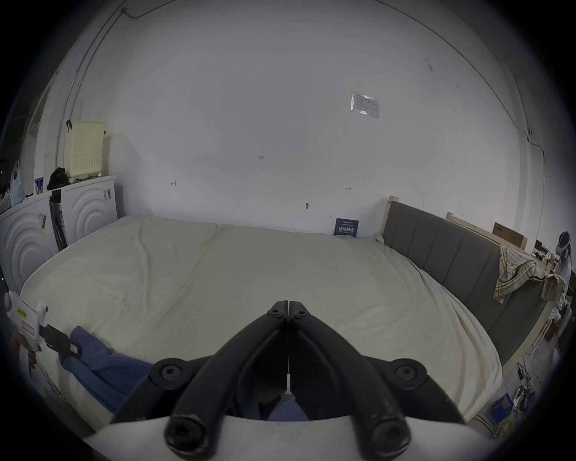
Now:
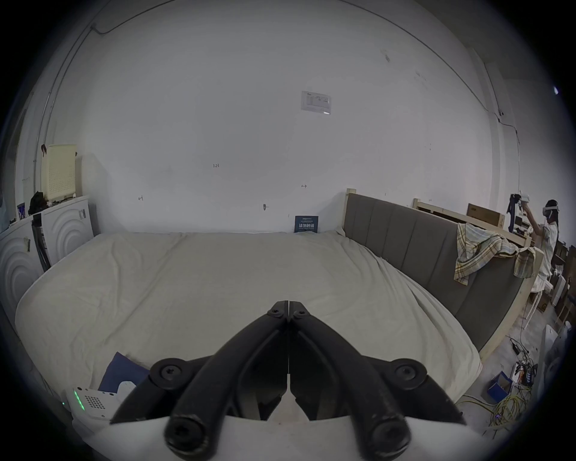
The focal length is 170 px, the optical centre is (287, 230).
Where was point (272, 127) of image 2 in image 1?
[321, 124]
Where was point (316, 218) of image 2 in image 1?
[356, 222]
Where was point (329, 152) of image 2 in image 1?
[375, 157]
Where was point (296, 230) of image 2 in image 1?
[335, 233]
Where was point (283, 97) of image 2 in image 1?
[333, 95]
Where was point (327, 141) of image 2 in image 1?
[374, 145]
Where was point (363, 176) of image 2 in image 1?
[405, 185]
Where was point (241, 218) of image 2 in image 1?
[281, 215]
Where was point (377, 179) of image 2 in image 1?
[417, 189]
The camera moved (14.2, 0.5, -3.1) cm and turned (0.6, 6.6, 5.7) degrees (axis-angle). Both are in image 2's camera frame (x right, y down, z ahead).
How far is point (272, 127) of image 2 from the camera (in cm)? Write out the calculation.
Same point in image 1: (321, 124)
Lens distortion: too large to triangulate
Estimated depth ≈ 101.3 cm
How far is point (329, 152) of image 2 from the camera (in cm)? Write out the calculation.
Same point in image 1: (375, 157)
Lens distortion: too large to triangulate
Estimated depth ≈ 112.9 cm
